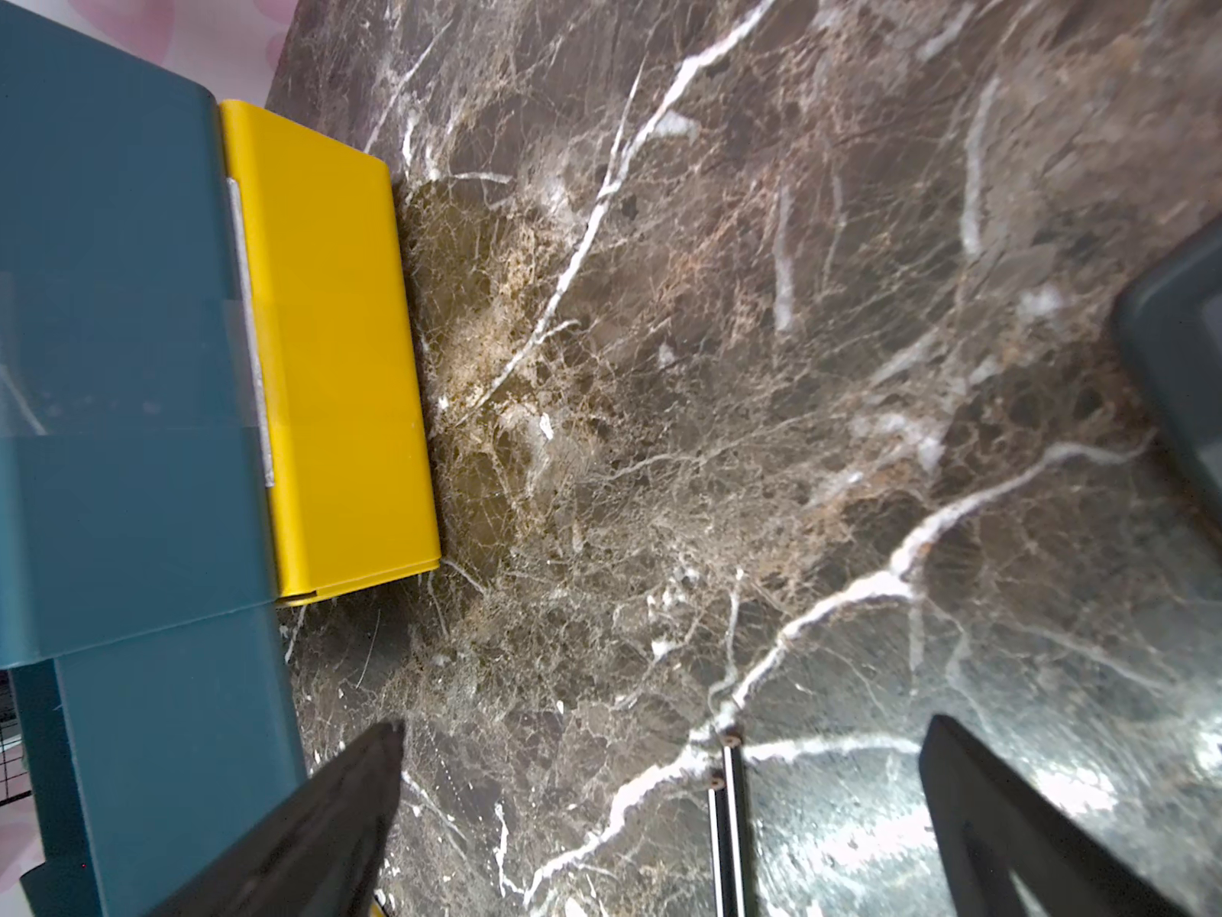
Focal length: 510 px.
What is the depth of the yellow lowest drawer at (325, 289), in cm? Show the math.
Actual size ≈ 20.4 cm
Edges: (305, 128), (362, 587)
Size in pixels = √((362 − 305)² + (587 − 128)²) = 463 px
Depth = focal length × actual size ÷ size in pixels = 510 × 20.4 ÷ 463 = 22.5 cm
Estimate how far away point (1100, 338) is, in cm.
12.4
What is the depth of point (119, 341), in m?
0.179
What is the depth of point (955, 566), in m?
0.144
